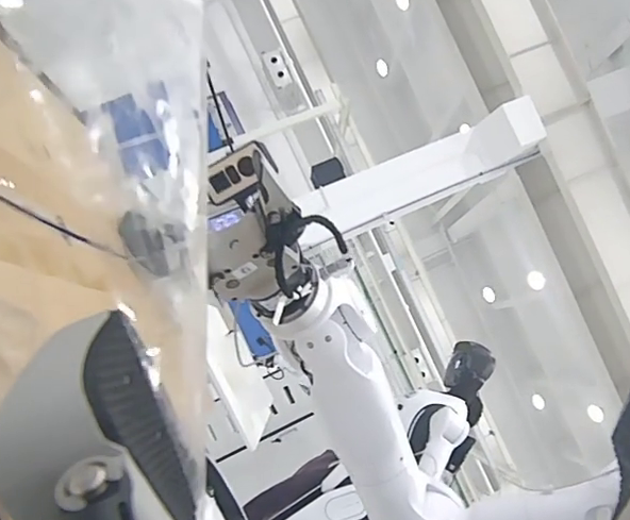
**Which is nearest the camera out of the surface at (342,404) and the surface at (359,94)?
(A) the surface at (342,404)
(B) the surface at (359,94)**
(A)

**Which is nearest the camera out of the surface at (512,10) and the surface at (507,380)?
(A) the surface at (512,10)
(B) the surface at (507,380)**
(A)

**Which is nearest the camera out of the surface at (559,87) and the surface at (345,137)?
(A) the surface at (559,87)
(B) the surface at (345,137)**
(A)

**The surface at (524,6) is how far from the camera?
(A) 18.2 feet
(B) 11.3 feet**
(A)

